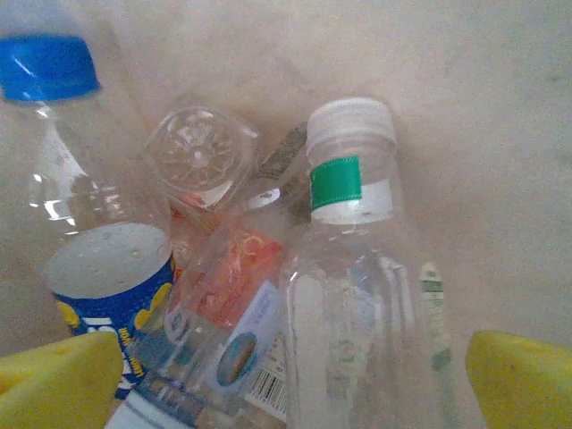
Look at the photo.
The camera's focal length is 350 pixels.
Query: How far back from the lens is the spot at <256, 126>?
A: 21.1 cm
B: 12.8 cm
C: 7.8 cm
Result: A
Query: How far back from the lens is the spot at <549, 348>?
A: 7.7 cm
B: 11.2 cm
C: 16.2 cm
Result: A
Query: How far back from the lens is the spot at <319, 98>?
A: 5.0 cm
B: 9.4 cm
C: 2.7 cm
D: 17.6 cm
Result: D
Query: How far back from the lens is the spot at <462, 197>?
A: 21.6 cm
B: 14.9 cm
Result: B
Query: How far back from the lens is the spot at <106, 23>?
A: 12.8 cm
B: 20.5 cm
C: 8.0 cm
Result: A
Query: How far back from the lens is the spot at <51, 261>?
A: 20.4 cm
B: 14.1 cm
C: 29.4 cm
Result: B
